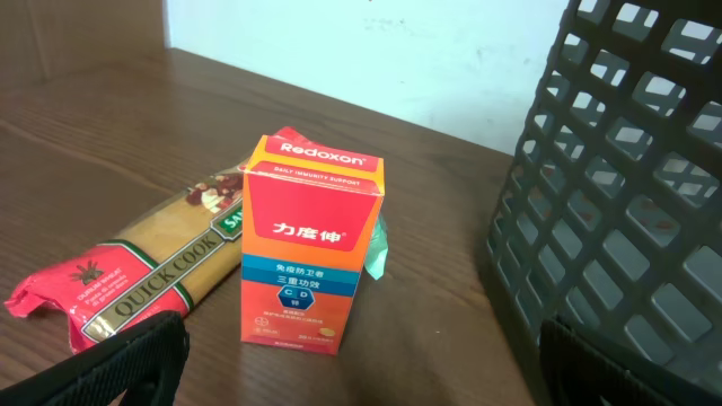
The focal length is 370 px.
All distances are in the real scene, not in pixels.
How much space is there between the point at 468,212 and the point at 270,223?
1.011 feet

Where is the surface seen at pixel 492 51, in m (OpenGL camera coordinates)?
(0.188, 0.222, -0.530)

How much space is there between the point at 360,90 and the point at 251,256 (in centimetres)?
47.7

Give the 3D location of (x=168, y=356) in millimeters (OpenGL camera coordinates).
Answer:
(-47, -37, -88)

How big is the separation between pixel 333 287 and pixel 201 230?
133 millimetres

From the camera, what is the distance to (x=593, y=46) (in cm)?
22.3

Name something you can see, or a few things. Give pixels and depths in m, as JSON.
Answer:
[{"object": "long pasta packet", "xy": [147, 271], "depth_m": 0.246}, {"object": "orange Redoxon box", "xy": [310, 243], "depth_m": 0.196}]

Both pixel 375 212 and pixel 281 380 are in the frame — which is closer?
pixel 375 212

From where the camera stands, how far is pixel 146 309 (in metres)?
0.23

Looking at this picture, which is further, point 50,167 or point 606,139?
point 50,167

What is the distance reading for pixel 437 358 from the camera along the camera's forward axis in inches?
10.92

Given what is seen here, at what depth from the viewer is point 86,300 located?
22.0cm

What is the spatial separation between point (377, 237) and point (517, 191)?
12.3 centimetres

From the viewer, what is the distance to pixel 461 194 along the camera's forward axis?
0.47 meters

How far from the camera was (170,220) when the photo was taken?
0.949ft

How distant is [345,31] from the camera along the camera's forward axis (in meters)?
0.58

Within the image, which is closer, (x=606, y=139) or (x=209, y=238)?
(x=606, y=139)

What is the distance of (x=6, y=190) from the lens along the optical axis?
32.2 centimetres
